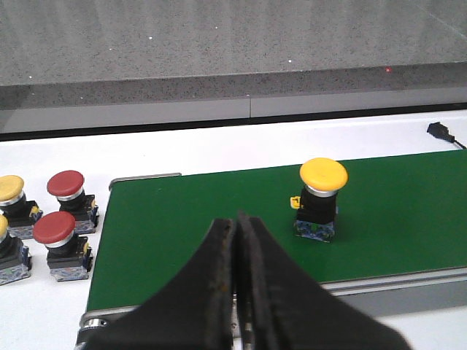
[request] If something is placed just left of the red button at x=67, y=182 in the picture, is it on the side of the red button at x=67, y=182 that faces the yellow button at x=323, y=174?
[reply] no
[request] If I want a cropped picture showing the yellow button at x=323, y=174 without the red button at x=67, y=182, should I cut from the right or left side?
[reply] left
